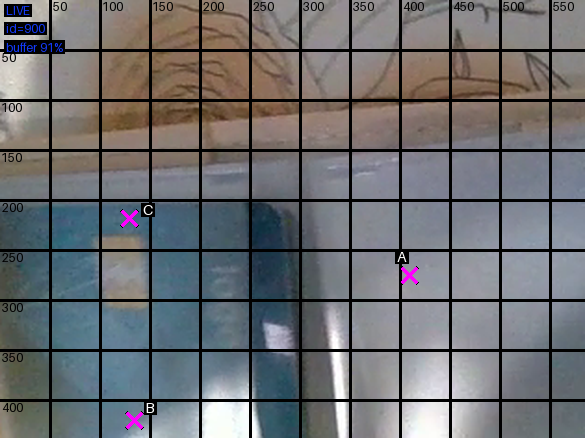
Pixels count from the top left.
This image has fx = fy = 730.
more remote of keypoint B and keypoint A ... Keypoint B
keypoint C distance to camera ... 11cm
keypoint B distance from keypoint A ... 5cm
